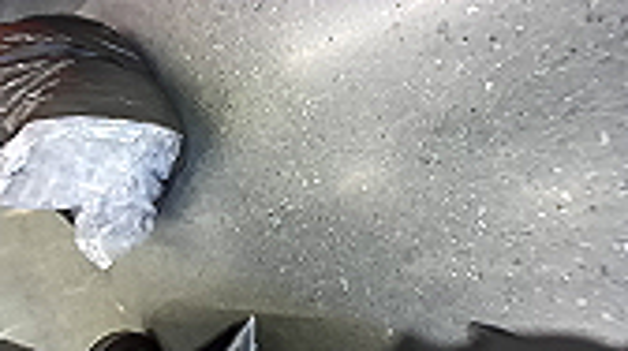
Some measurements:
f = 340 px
Is the point at <271, 192> farther from the camera than the point at <450, 304>?
=> yes
depth of the rounded bag at <102, 69>
Answer in a sentence.
=> The rounded bag at <102, 69> lies at roughly 16.4 inches from the camera.
Work out how far the rounded bag at <102, 69> is from the point at <405, 199>. Answer in a sentence.
=> The rounded bag at <102, 69> and the point at <405, 199> are 15.5 inches apart.
Distance between the point at <450, 304> and the point at <99, 210> please
Answer in a sentence.
=> The segment joining the point at <450, 304> and the point at <99, 210> has a length of 18.1 inches.
Please report the distance between the lens and the point at <99, 210>. Answer in a sentence.
=> Measured from the camera, the point at <99, 210> is 18.5 inches away.
